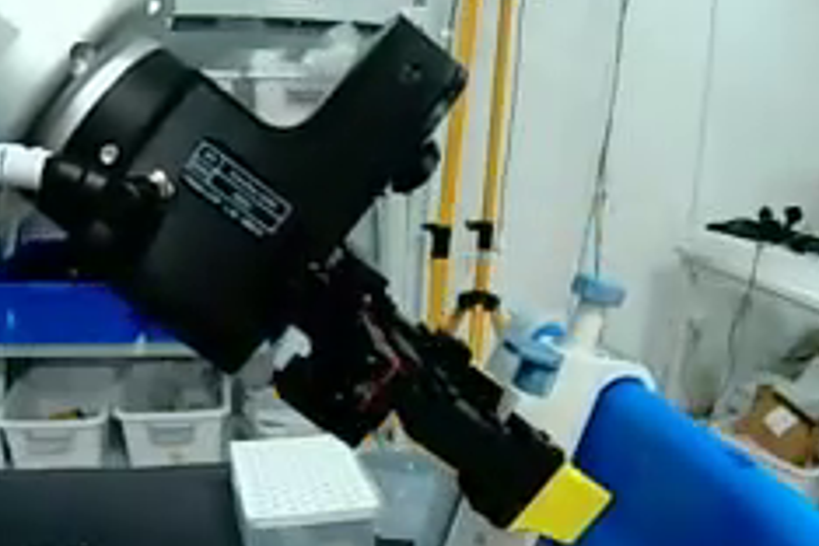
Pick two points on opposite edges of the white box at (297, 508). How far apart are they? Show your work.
Real span: about 10.7 cm
Edges: (240, 515), (379, 500)
Span in pixels = sqrt((379 - 240)^2 + (515 - 500)^2) = 140 px
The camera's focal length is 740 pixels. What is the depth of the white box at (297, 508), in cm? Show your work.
Depth = focal length * real span / span in pixels = 740 * 10.7 / 140 = 56.6 cm
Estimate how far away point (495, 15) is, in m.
2.24
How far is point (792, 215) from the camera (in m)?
2.17
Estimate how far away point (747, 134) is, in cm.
273.9
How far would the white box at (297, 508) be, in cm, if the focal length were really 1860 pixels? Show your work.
Depth = focal length * real span / span in pixels = 1860 * 10.7 / 140 = 142.2 cm
